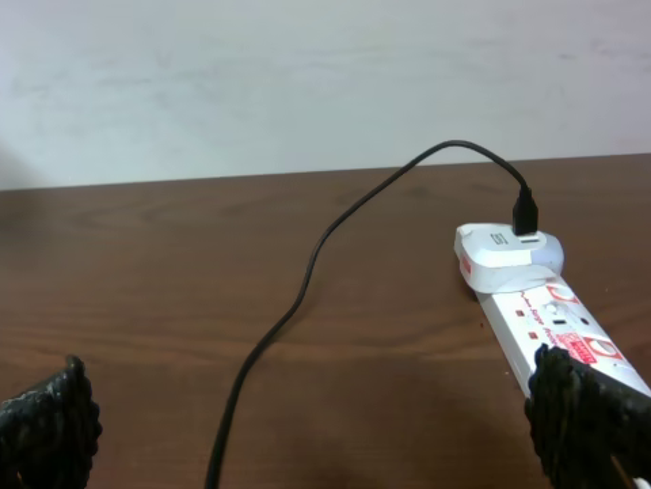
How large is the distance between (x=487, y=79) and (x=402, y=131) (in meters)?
0.119

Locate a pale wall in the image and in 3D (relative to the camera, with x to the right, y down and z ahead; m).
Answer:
(280, 80), at (-0.058, -0.206, 0.552)

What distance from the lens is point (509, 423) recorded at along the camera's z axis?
26.9 cm

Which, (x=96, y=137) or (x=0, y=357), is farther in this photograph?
(x=96, y=137)

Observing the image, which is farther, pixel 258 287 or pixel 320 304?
pixel 258 287

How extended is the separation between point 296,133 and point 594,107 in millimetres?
382

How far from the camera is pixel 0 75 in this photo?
0.544 meters

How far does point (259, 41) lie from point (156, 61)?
133mm

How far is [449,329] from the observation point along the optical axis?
0.339 metres

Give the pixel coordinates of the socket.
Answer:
(551, 319)

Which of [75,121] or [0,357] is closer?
[0,357]

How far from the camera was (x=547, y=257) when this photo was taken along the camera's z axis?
319 millimetres

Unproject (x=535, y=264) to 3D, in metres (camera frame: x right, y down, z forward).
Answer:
(0.147, 0.014, 0.318)

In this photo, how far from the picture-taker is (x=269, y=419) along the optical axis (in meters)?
0.281

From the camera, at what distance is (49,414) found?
76 millimetres

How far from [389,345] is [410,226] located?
17.8 cm

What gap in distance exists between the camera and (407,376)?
304 millimetres

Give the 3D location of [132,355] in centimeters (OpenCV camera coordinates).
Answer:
(-15.1, 8.6, 33.6)

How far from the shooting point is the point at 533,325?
303 millimetres
